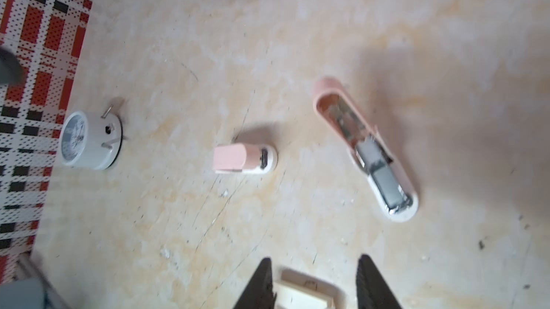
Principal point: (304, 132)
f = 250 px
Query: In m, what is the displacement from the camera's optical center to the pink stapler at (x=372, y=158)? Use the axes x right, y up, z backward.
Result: (0.045, -0.018, -0.185)
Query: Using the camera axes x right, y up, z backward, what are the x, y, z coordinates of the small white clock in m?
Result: (-0.322, -0.001, -0.361)
